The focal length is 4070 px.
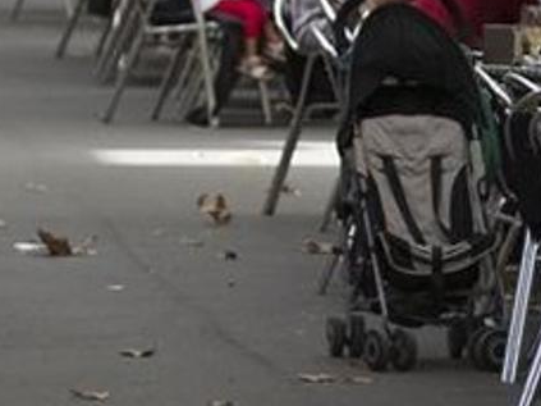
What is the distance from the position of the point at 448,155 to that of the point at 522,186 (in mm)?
1195

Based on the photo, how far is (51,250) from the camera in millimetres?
15789

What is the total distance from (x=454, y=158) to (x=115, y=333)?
4.77 feet

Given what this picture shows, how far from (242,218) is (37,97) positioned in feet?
19.4

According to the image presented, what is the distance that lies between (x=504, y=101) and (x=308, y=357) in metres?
1.07

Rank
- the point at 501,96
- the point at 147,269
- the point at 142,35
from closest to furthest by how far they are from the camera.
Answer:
the point at 501,96 → the point at 147,269 → the point at 142,35

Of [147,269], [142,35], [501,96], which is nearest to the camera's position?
[501,96]

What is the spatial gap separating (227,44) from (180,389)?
854 centimetres

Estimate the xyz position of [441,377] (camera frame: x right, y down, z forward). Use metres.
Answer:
(0.53, 0.54, 12.59)

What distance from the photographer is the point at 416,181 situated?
12828 millimetres

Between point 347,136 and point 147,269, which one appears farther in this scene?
point 147,269

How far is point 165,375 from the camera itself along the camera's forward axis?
12570 millimetres

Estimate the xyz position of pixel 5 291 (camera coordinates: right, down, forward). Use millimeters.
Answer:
(-956, 319, 14703)

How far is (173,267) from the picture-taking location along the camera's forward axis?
15352mm

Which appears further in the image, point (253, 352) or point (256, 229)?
point (256, 229)

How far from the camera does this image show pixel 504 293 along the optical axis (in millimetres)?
13086

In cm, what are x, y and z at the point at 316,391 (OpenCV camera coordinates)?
(14, 56, 1223)

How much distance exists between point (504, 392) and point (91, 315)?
7.54ft

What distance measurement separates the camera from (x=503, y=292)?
13.0m

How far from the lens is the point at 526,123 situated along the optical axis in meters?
11.4

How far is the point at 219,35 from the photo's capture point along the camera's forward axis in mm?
20813

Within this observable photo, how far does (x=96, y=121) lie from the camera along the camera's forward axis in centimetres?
2136

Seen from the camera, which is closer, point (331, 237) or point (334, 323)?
point (334, 323)
